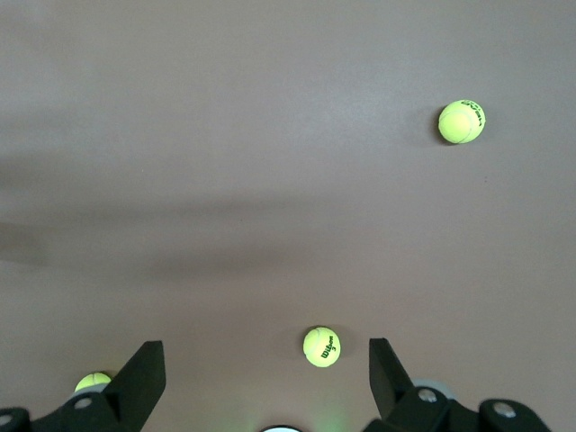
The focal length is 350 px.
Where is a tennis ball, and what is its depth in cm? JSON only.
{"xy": [463, 119], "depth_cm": 52.7}
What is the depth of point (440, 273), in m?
0.63
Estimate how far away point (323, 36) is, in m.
0.57
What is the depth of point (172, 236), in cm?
65.0
